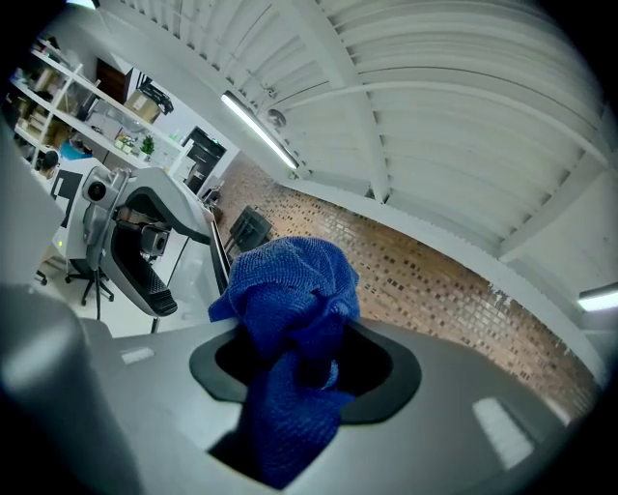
**I'd like the distance from the camera to the bunched cloth near x=289, y=290. Tell me briefly.**
Close to 7.7 cm.

**I want to know how far the spot at pixel x=323, y=264 is from the bunched cloth near x=289, y=290. Tell me briefly.**
roughly 2.6 cm

**Tell me the distance between the camera and the spot at pixel x=302, y=322. Answer in a sentence.**
The spot at pixel x=302, y=322 sits about 7.5 cm away.

**Based on this photo, what's the distance between the spot at pixel x=300, y=279 and the spot at pixel x=283, y=279? Tell me briefly.**
approx 1.0 cm

**distance from camera to the spot at pixel x=270, y=280? Tell me briefly.**
7.6 cm, roughly.

